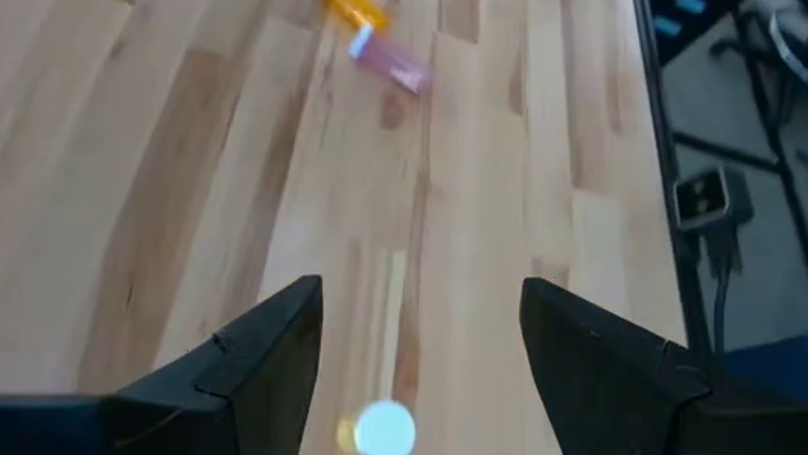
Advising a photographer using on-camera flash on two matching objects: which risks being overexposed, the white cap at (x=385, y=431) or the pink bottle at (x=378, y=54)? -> the white cap
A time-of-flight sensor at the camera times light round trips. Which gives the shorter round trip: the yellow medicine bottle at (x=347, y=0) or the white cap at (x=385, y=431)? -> the white cap
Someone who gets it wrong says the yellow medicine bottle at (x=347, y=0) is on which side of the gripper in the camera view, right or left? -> right
